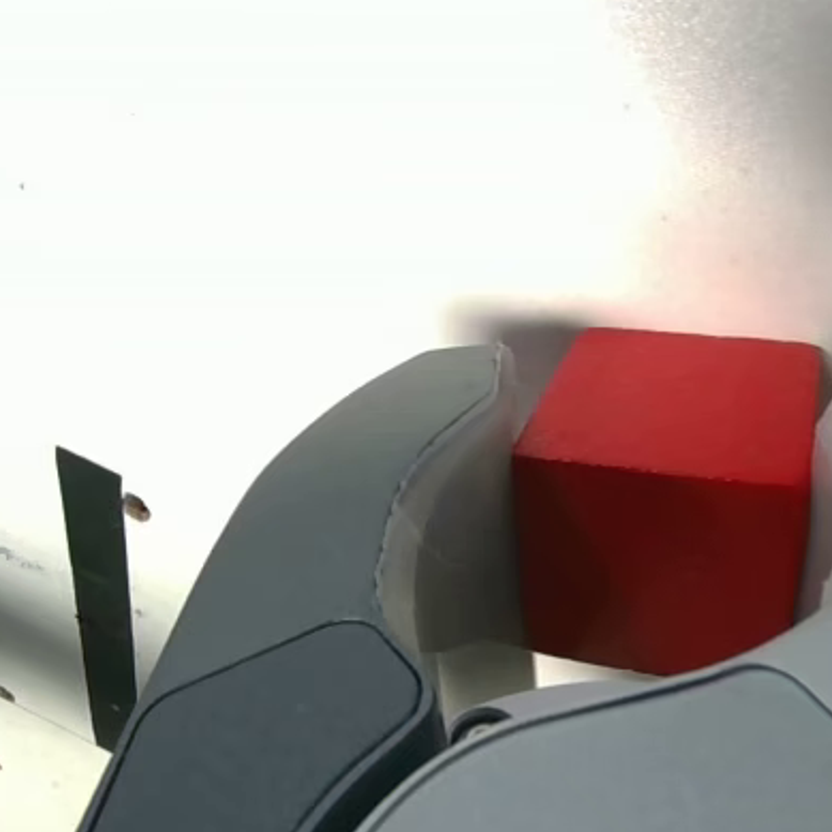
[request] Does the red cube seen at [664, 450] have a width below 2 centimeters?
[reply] no
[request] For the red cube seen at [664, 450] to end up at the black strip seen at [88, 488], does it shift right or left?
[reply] left
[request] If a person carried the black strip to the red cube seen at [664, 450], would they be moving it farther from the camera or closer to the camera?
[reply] closer
